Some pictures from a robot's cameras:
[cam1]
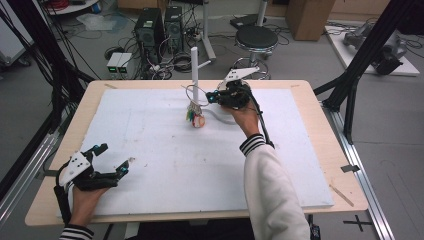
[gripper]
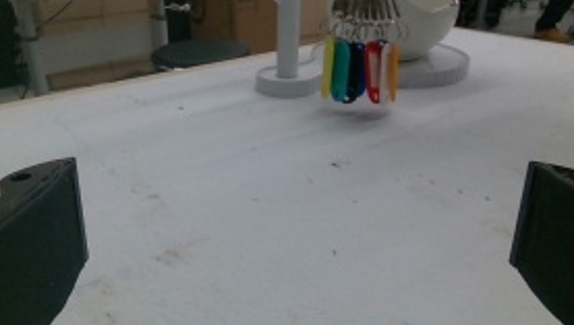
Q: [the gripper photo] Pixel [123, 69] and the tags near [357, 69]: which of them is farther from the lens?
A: pixel [123, 69]
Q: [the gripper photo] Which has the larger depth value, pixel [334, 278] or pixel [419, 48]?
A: pixel [419, 48]
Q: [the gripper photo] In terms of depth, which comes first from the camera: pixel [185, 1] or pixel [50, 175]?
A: pixel [50, 175]
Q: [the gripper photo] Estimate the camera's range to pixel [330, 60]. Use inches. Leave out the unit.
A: 14.3
